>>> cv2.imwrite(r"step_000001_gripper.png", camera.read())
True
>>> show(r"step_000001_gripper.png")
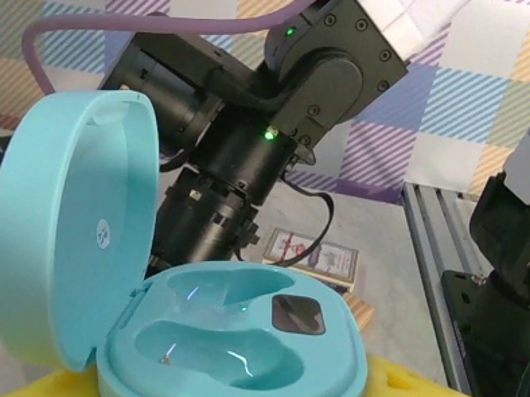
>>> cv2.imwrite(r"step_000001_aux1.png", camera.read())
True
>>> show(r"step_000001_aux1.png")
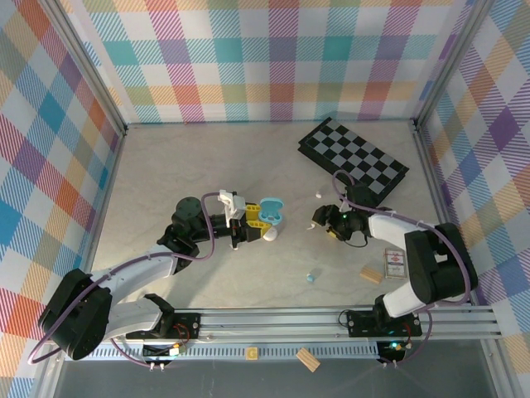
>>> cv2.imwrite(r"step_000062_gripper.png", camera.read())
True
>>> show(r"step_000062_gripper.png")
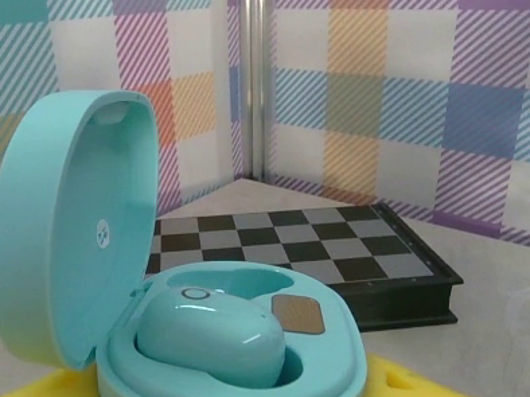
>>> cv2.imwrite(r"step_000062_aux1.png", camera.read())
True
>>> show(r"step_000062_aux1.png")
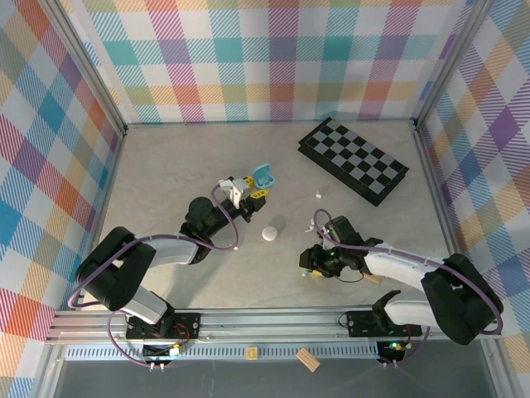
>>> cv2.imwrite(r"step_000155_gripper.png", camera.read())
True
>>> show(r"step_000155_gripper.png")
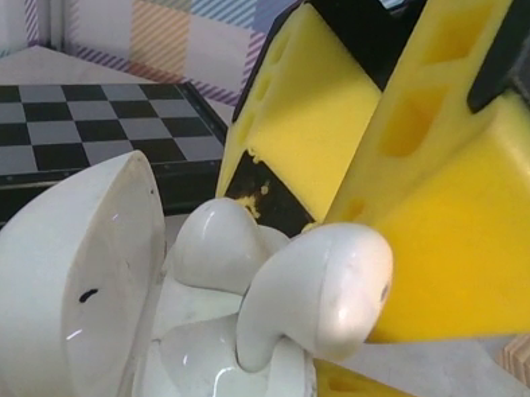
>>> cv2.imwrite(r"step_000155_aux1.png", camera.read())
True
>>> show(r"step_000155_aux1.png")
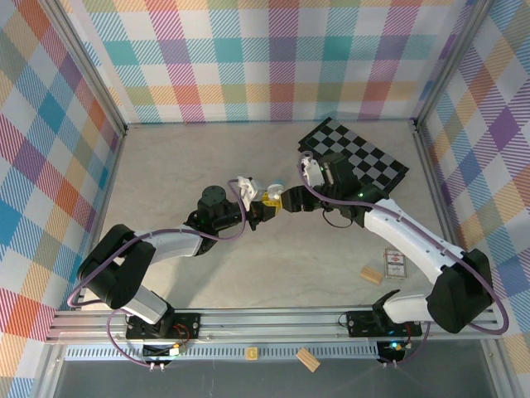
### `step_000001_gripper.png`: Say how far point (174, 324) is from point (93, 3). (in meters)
0.699 m

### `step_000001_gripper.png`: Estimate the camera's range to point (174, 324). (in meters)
0.086 m

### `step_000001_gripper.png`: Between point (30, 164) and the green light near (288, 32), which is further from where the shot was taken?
The green light near (288, 32)

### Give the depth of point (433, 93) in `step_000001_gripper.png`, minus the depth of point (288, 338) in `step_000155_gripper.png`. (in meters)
0.633 m

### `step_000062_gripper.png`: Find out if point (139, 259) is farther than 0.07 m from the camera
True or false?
True

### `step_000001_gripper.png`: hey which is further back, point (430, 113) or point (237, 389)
Point (430, 113)

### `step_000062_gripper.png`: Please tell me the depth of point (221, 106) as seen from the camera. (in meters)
0.812 m

